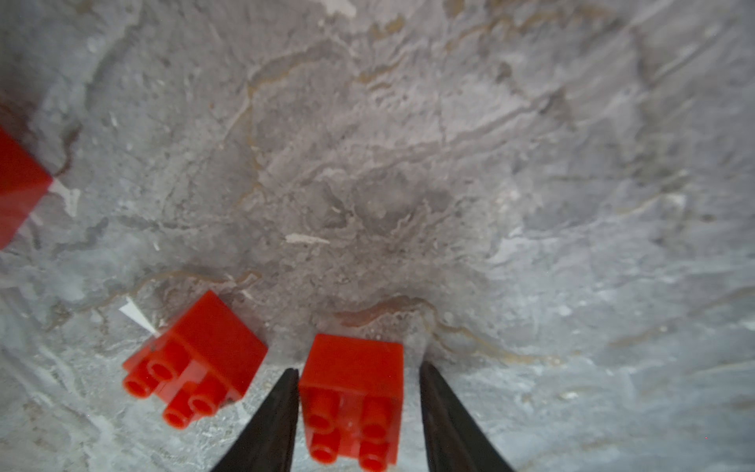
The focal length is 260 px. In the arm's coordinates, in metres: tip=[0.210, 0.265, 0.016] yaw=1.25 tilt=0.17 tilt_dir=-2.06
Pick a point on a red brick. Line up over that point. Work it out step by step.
Red brick: pixel (351, 392)
Where the gripper would land: (364, 383)
Offset right in the picture ≈ -0.001 m
Offset up in the picture ≈ 0.013 m (as if seen from straight overhead; perspective puts the point's pixel below the landing spot)
Picture right, in the arm's axes = (cos(yaw), sin(yaw)) = (cos(1.25), sin(1.25)) = (0.315, 0.949)
Picture up, in the arm's axes = (-sin(yaw), cos(yaw)) = (-0.949, 0.315)
Move = offset right · picture right + offset up · picture up = -0.001 · (0.315, 0.949) + 0.013 · (-0.949, 0.315) = (-0.013, 0.003) m
Target = tip + move = (0.210, 0.265) + (-0.013, 0.003) = (0.197, 0.268) m
Length of the move = √((-0.013)² + 0.003²) = 0.013 m
Lined up already (within 0.02 m)? 0.013 < 0.02, so yes
